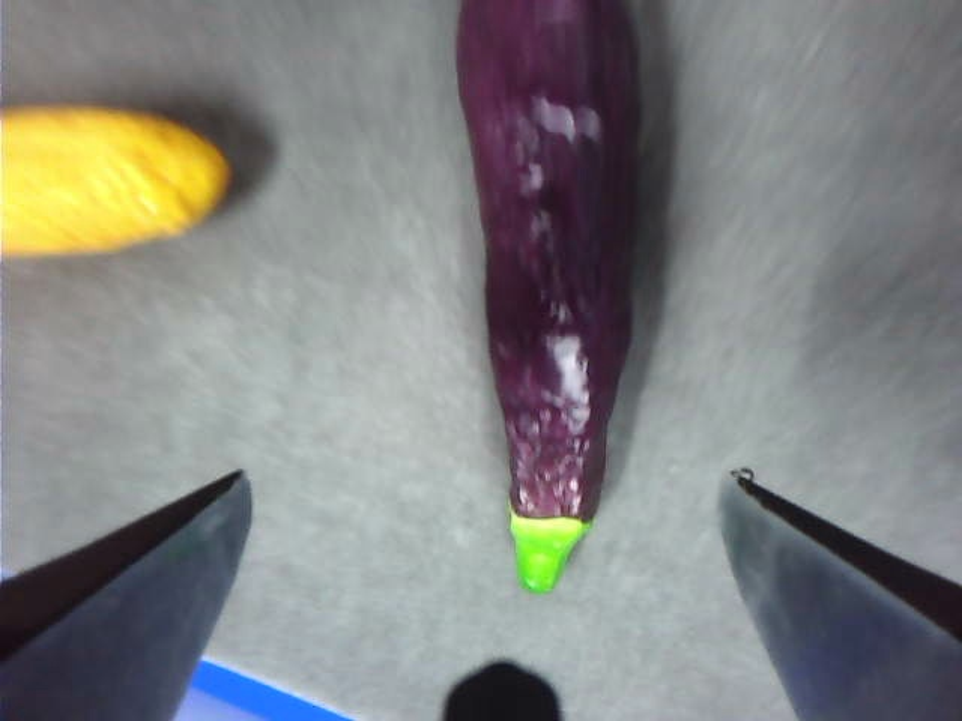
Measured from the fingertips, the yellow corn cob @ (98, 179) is 139 millimetres away.
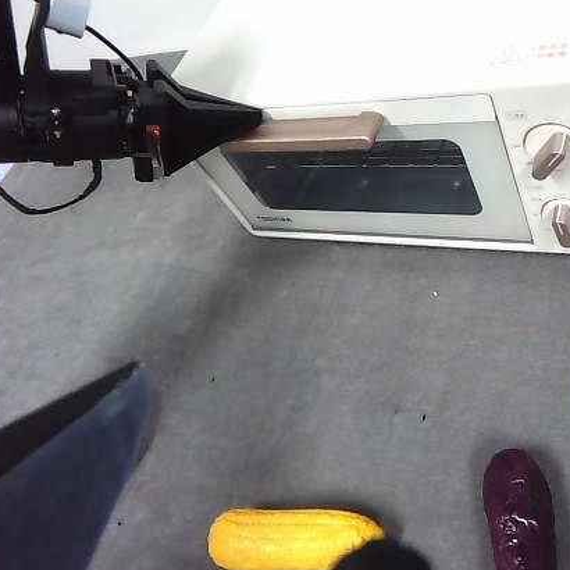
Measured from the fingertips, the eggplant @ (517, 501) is 308 millimetres away.
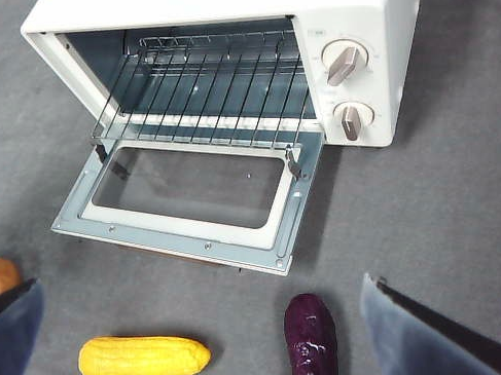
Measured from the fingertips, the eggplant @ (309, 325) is 289 millimetres away.
